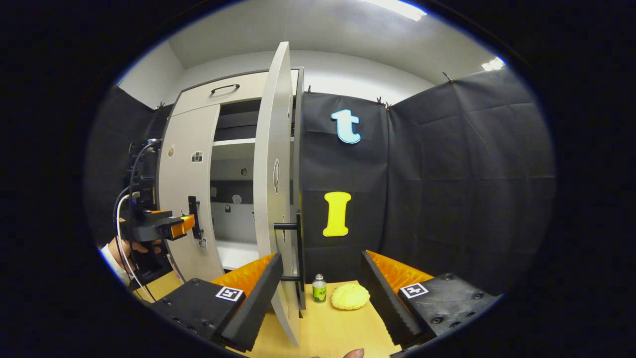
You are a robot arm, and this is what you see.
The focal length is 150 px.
The actual distance between the small bottle @ (319, 288) and the spot at pixel (327, 170) is close to 656mm.
The spot at pixel (386, 232) has a depth from the camera of 795mm.
The segment joining the spot at pixel (352, 230) and the spot at pixel (392, 168) has a length of 466mm.
The 3D distance between the spot at pixel (374, 232) and the spot at pixel (230, 194) comes to 822mm.
